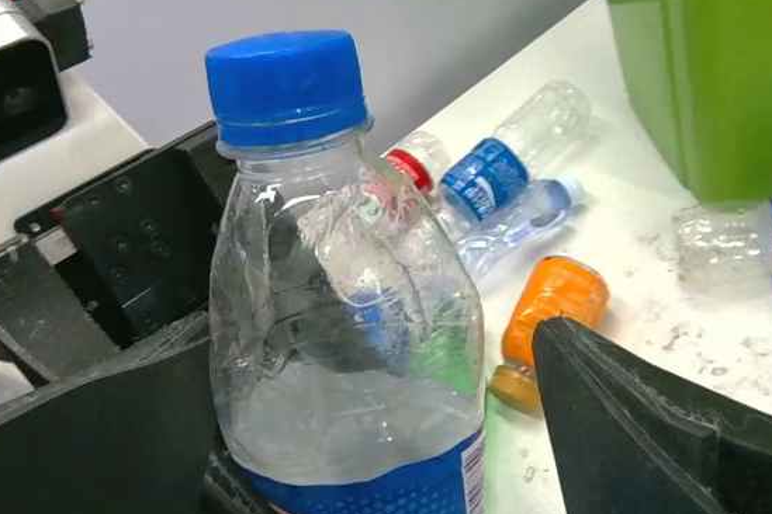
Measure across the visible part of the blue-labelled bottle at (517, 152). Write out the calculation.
Real span ≈ 17.7 cm
Edge pixels: (454, 208), (583, 95)
Apparent span = sqrt((583 - 454)^2 + (208 - 95)^2) = 171 px
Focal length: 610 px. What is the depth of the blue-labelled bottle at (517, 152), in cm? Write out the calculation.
Distance = focal length * real span / apparent span = 610 * 17.7 / 171 = 63.1 cm
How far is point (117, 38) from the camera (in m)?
0.584
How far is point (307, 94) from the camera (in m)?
0.112
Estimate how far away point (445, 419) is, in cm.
13.0
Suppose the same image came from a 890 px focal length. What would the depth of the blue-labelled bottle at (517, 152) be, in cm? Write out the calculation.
Distance = focal length * real span / apparent span = 890 * 17.7 / 171 = 92.1 cm
